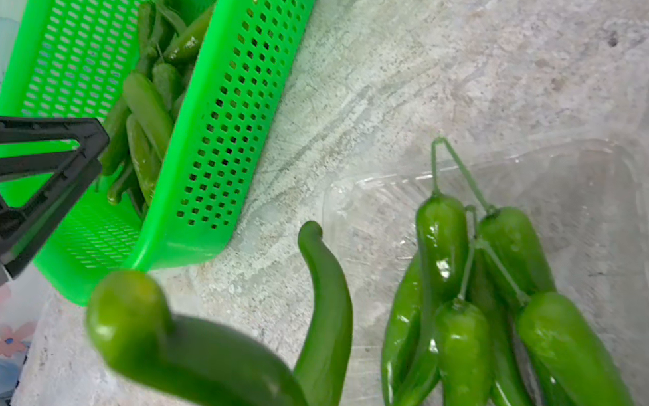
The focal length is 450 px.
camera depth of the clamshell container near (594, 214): 21.2 centimetres.
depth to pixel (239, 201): 30.8 centimetres.
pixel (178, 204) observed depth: 25.0 centimetres.
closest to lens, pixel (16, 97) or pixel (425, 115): Pixel (425, 115).
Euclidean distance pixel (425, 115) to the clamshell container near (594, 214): 9.8 centimetres.
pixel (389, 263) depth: 25.7 centimetres.
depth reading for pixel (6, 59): 43.2 centimetres.
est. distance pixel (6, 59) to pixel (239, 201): 31.8 centimetres.
